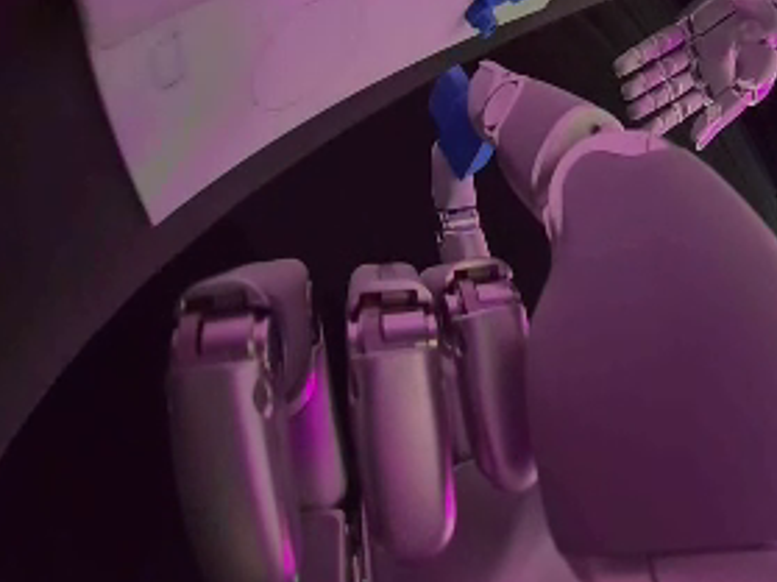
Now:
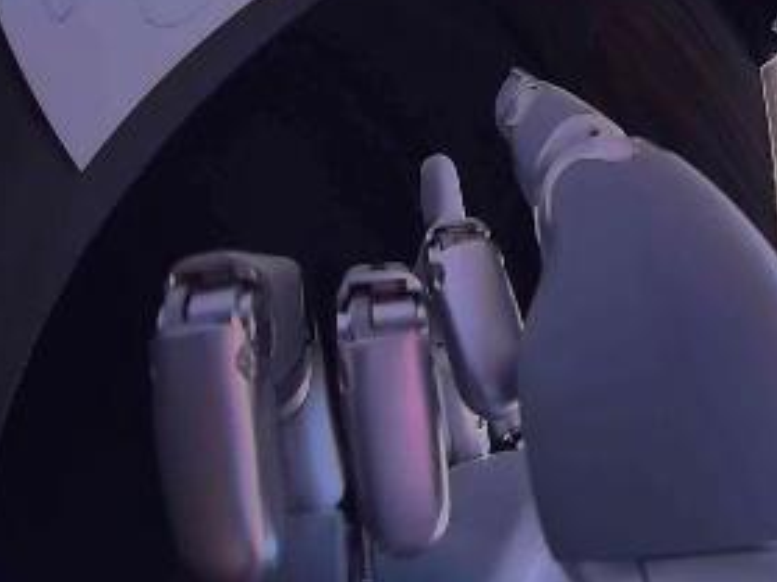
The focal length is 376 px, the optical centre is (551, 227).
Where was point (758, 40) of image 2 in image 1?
out of view
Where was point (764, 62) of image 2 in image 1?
out of view
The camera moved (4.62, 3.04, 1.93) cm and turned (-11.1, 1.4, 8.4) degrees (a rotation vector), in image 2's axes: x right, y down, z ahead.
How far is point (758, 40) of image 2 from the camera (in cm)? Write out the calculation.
Match in image 1: out of view, so can't triangulate
Depth by eye ≈ 265.9 cm
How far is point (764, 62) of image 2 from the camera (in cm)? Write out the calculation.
Match in image 1: out of view, so can't triangulate
Depth by eye ≈ 272.9 cm
